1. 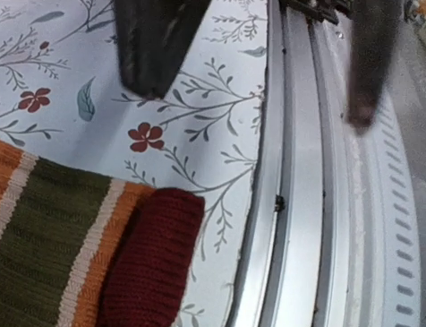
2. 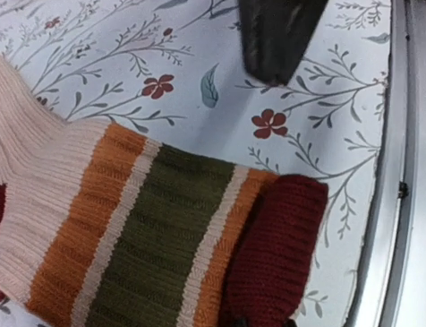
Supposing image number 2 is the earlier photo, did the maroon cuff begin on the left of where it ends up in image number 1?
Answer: no
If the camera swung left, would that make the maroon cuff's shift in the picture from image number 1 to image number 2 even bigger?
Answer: yes
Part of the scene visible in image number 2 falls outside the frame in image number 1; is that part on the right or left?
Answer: left
